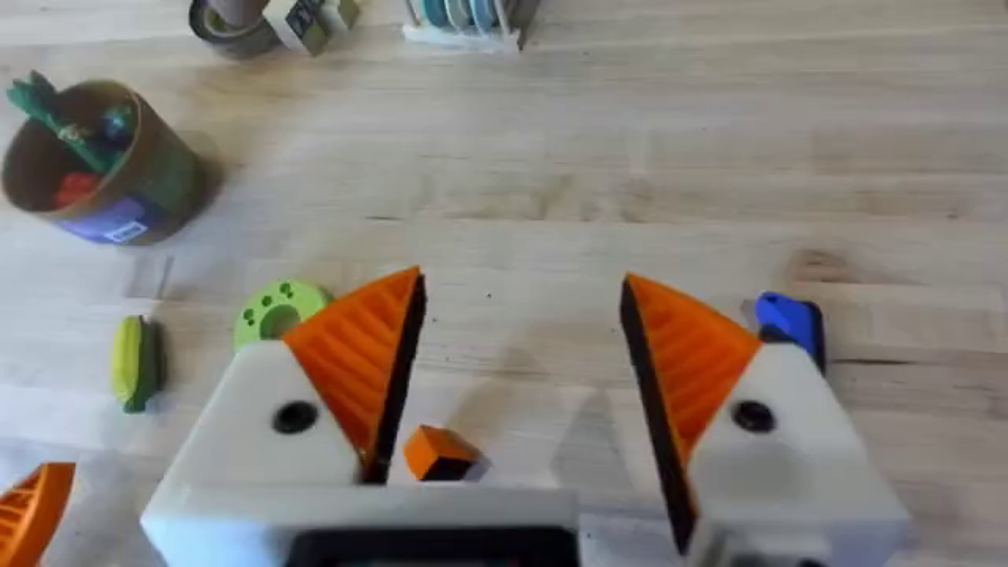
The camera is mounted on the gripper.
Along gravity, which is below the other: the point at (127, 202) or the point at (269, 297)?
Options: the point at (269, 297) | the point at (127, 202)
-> the point at (269, 297)
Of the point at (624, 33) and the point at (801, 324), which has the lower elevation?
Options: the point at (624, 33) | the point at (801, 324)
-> the point at (624, 33)
